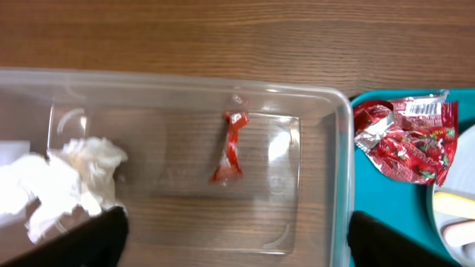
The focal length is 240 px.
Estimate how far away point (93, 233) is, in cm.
7.2
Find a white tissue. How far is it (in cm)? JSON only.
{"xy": [70, 181], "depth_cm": 22.3}
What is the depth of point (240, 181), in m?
0.276
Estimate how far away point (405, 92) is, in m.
0.261
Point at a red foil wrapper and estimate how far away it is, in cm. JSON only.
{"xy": [228, 173], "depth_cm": 27.6}
